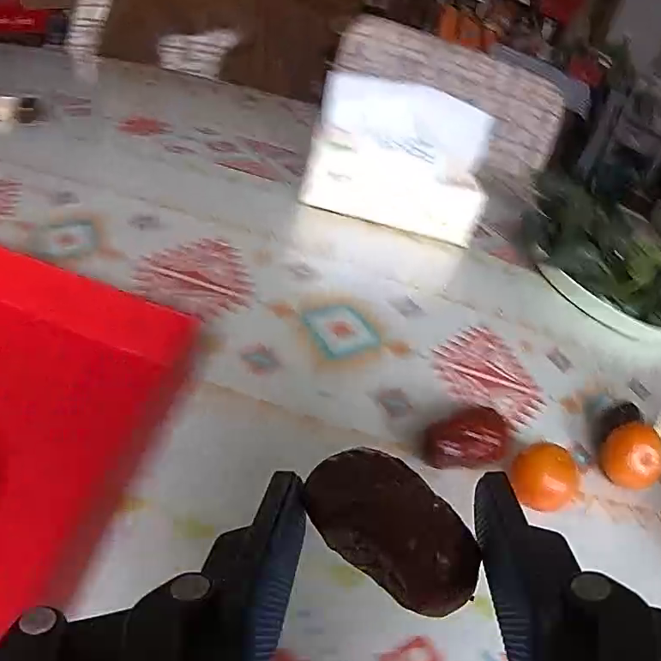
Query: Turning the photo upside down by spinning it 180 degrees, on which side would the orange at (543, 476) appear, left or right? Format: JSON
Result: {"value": "left"}
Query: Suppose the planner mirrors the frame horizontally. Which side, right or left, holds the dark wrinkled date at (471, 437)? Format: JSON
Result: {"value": "left"}
